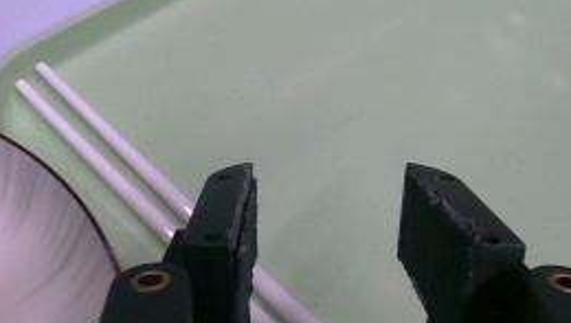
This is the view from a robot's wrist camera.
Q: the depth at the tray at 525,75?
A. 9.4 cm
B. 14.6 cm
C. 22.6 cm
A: C. 22.6 cm
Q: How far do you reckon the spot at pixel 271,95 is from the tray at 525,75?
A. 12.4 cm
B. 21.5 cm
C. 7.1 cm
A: A. 12.4 cm
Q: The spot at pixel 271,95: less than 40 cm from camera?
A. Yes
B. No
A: A. Yes
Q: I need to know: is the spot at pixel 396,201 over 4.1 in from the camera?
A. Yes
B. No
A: A. Yes
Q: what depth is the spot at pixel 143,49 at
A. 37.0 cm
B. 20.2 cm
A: B. 20.2 cm
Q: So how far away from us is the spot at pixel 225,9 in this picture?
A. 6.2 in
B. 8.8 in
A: B. 8.8 in
